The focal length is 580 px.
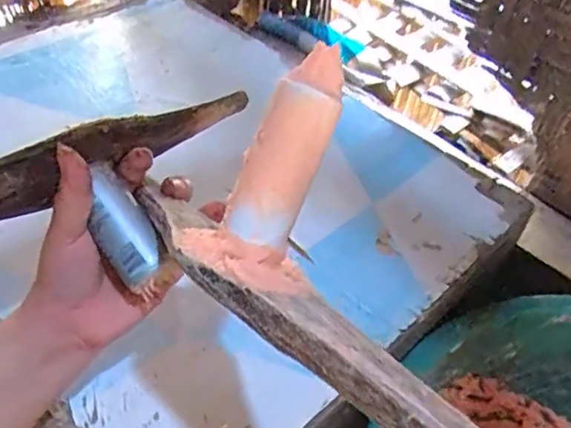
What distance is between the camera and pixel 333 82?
27.2cm

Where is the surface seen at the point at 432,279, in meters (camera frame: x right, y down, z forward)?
(0.128, 0.057, 0.505)

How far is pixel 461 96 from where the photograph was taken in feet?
3.055

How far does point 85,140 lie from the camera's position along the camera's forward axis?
33.7 centimetres

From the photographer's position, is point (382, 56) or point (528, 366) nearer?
point (528, 366)

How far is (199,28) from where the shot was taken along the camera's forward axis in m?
0.780

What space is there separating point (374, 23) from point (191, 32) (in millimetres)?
444

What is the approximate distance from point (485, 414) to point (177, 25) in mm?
619

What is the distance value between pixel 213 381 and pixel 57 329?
0.124m

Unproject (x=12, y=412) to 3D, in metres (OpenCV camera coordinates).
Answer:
(-0.160, 0.116, 0.340)

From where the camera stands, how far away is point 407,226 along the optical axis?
556 millimetres

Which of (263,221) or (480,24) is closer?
(263,221)

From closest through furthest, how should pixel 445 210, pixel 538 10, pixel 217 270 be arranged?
pixel 217 270 → pixel 445 210 → pixel 538 10

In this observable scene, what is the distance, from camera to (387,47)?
105.2cm

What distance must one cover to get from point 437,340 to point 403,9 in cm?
74.3

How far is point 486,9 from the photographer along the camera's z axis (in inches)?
29.75

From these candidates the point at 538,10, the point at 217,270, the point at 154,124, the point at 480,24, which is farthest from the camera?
the point at 480,24

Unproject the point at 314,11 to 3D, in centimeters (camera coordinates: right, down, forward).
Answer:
(5.0, -34.6, 98.9)

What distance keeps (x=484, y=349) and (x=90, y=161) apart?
1.349 feet

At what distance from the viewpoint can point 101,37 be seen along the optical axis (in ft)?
2.437

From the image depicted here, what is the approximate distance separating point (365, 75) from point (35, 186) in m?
0.759

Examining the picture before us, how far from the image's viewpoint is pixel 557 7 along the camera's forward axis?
68.1 centimetres

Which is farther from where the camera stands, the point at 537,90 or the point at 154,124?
the point at 537,90
